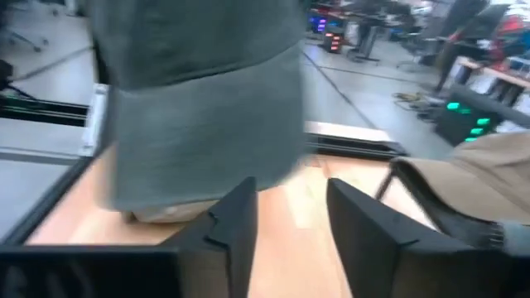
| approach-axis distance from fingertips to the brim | 18.4 centimetres |
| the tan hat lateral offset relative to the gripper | right by 25.5 centimetres |
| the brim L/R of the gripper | right |
